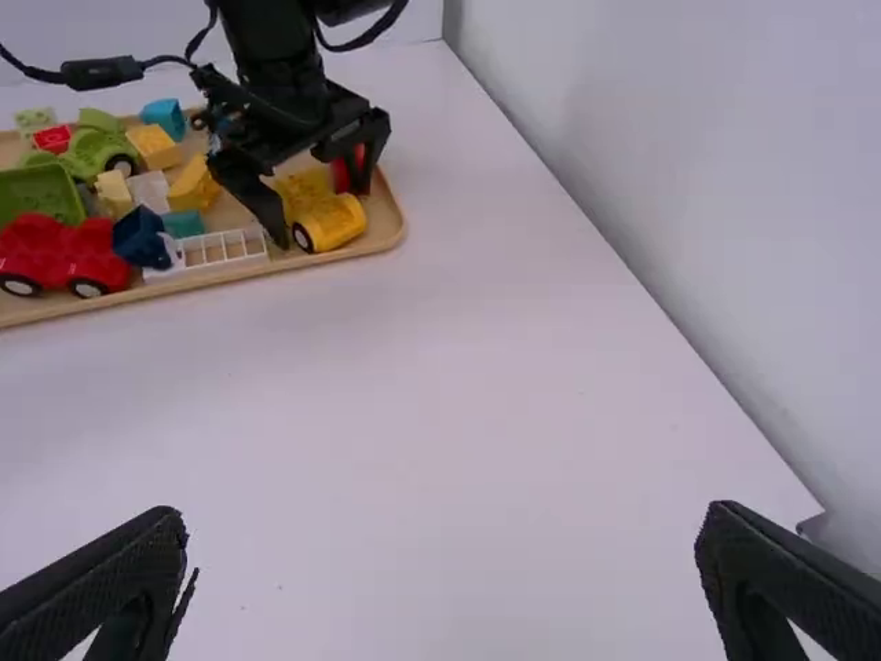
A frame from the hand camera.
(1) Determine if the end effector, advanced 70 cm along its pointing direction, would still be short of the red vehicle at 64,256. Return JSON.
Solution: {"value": false}
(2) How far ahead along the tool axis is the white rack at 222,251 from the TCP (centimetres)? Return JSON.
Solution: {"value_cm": 36}
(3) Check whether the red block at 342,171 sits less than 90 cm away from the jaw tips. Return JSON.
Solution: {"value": true}
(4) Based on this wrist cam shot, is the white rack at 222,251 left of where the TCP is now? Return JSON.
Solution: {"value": true}
